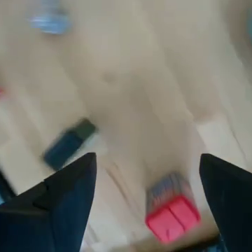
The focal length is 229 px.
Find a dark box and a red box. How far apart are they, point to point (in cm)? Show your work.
Dark box: pixel (68, 143), depth ≈ 28.3 cm
Red box: pixel (172, 217), depth ≈ 29.2 cm
Gap in the image plane ≈ 16.2 cm
Depth gap = 29.2 - 28.3 = 0.9 cm
Total distance = √(gap in the image plane² + depth gap²) = √(16.2² + 0.9²) = 16.2 cm
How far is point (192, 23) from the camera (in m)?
0.316
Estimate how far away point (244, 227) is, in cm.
7.3
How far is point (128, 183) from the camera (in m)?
0.376
